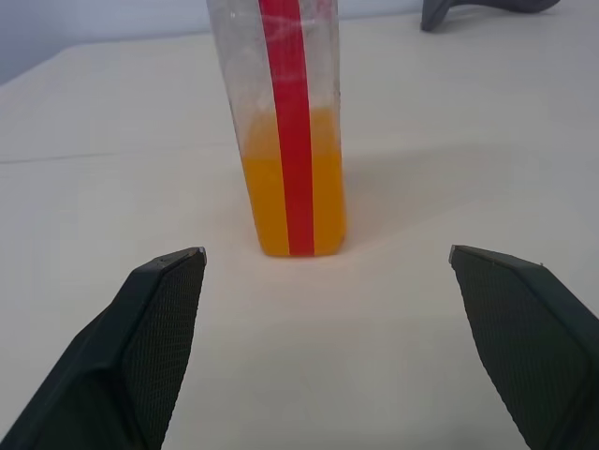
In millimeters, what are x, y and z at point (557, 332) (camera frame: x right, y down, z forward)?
(45, 18, 63)

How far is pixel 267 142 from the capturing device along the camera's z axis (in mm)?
147

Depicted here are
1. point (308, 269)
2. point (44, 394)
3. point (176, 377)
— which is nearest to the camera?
point (44, 394)

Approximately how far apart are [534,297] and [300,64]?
10.4 centimetres

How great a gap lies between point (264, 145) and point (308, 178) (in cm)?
2.3

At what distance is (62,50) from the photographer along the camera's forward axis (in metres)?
0.581

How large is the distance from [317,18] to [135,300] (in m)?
0.106

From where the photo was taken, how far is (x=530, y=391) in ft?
0.226

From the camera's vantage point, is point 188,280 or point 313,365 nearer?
point 188,280

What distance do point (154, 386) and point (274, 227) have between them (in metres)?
0.107

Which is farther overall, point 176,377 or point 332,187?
point 332,187

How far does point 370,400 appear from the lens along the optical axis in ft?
0.375

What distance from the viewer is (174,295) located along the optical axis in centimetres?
7.8

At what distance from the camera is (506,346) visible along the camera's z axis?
0.076 m

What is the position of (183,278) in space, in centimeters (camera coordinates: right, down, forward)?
(-2.6, 1.2, 8.5)

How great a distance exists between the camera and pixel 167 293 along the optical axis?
0.074m

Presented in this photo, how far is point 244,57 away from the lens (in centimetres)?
13.1

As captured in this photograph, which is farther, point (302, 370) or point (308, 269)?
point (308, 269)

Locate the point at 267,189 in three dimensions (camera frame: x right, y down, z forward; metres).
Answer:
(-0.013, -0.016, 0.158)

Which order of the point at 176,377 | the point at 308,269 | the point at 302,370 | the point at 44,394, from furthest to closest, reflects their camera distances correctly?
the point at 308,269, the point at 302,370, the point at 176,377, the point at 44,394

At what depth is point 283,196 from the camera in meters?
0.159

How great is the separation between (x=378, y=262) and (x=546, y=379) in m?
0.107
